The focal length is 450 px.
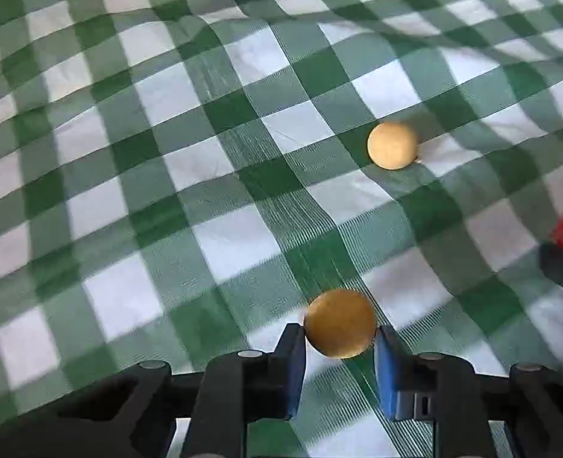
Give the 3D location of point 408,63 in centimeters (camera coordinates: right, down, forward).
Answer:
(7.8, -10.5, 26.1)

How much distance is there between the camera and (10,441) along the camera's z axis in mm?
61

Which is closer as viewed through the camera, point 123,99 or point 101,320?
point 101,320

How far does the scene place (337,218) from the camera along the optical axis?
0.215 meters

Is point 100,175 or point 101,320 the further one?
point 100,175

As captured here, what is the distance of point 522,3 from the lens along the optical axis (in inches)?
12.12

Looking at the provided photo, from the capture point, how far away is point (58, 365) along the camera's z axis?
7.40 inches

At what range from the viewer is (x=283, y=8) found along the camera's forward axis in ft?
0.998

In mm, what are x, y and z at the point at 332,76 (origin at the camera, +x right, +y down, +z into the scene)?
(30, -94, 264)

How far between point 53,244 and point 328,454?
6.74 inches

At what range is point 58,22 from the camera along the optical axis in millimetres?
278

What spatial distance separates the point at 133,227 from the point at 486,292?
17.7 centimetres

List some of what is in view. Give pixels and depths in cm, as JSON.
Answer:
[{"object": "green-and-white checked cloth", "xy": [175, 96], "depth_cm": 26.4}, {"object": "paler yellow fruit", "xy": [393, 145], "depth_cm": 22.1}, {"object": "darker yellow round fruit", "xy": [340, 323], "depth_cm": 14.2}]

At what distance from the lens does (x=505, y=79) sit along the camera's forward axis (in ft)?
0.838

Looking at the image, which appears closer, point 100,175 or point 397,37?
point 100,175

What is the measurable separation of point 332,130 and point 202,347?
13.7 centimetres

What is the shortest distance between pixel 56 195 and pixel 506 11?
356 millimetres

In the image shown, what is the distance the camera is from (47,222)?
0.226m
